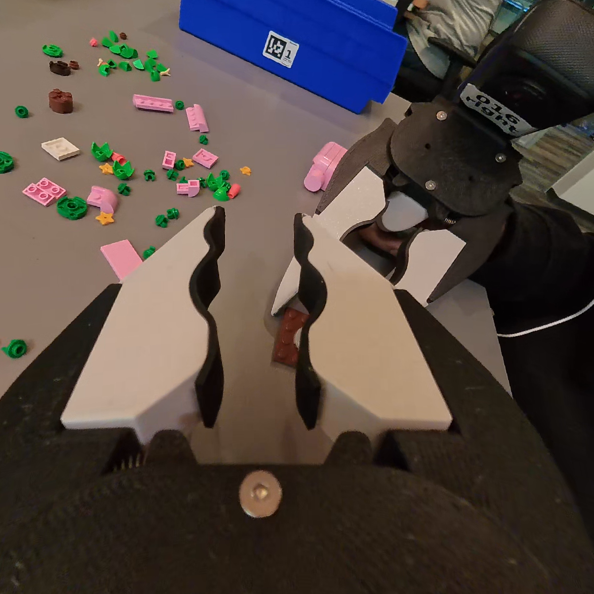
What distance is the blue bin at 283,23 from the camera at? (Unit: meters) 0.387
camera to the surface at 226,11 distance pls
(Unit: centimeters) 38.5
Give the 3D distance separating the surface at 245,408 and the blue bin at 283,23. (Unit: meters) 0.435
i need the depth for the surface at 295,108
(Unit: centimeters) 40.5
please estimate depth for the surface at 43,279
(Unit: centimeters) 17.0
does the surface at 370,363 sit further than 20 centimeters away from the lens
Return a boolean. false
